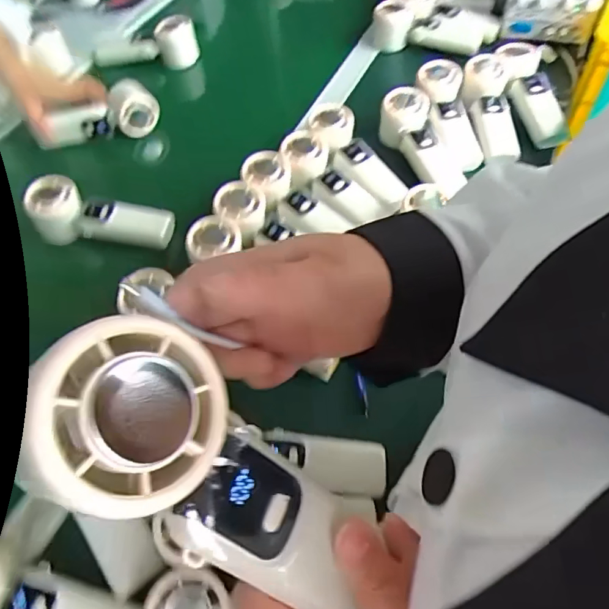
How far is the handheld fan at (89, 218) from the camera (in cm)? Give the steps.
Edge pixels: (22, 197), (168, 245)
Actual size ≈ 18.2 cm
Size in the image = √((168 − 22)² + (245 − 197)²) = 154 px
Focal length ≈ 490 px
Distance from the camera = focal length × actual size / size in the image = 490 × 18.2 / 154 = 57.9 cm
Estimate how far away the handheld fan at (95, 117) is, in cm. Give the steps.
Edge pixels: (42, 148), (155, 97)
Actual size ≈ 17.4 cm
Size in the image = √((155 − 42)² + (148 − 97)²) = 124 px
Distance from the camera = focal length × actual size / size in the image = 490 × 17.4 / 124 = 68.8 cm
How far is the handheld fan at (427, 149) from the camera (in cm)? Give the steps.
Edge pixels: (395, 88), (448, 198)
Actual size ≈ 15.7 cm
Size in the image = √((448 − 395)² + (198 − 88)²) = 122 px
Distance from the camera = focal length × actual size / size in the image = 490 × 15.7 / 122 = 63.1 cm
